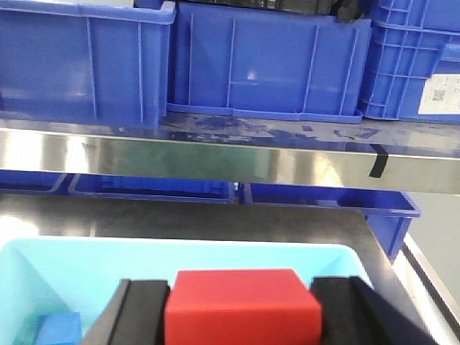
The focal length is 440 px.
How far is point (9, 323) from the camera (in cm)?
39.1
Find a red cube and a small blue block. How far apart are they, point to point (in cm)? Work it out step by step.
Red cube: pixel (243, 329), depth ≈ 9.2 cm
Small blue block: pixel (57, 336), depth ≈ 38.6 cm
Offset in the image plane ≈ 18.6 cm
Depth offset = 38.6 - 9.2 = 29.4 cm
Straight-line distance = √(offset in the image plane² + depth offset²) = √(18.6² + 29.4²) = 34.8 cm
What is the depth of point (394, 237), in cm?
123.5
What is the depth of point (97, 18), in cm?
59.1
